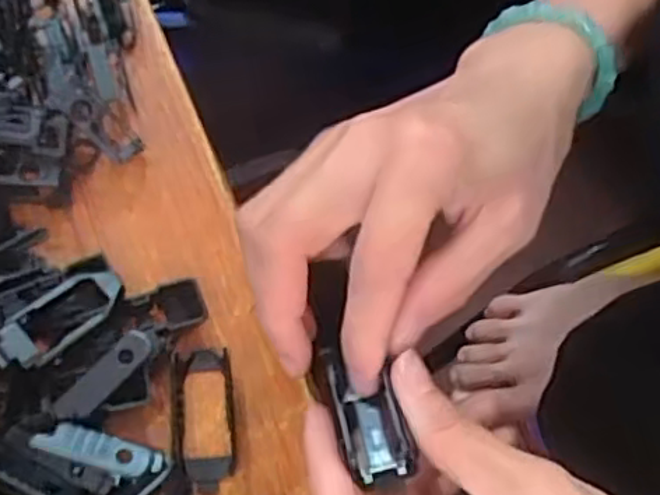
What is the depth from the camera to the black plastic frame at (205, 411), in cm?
28.6
